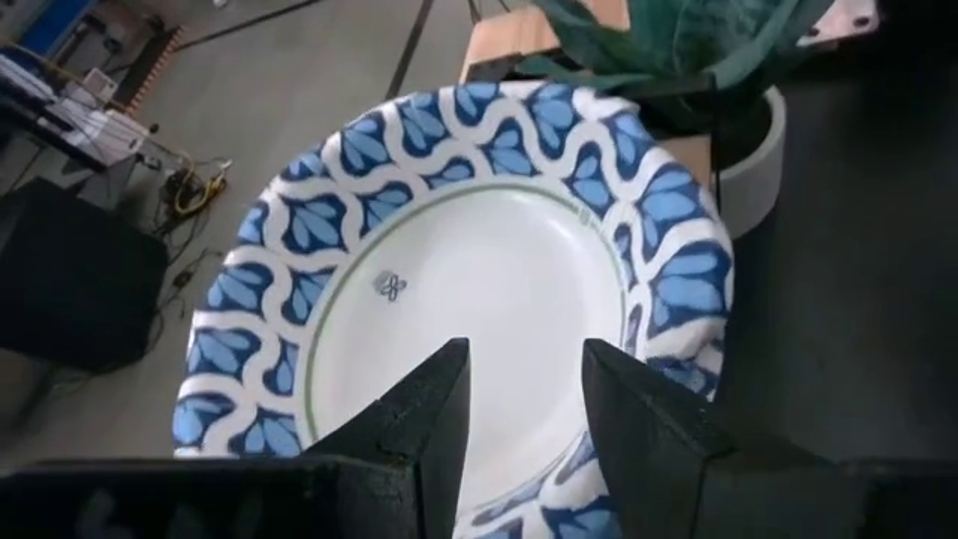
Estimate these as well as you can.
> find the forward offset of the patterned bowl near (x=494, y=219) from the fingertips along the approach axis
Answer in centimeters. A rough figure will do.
Approx. 11 cm
